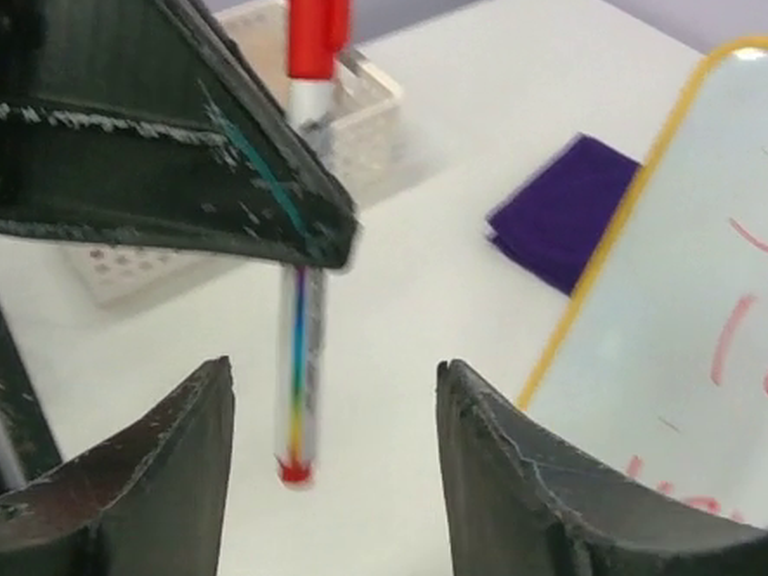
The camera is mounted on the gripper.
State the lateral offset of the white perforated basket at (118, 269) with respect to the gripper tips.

16.3 centimetres to the left

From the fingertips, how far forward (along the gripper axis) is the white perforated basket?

27.7 centimetres

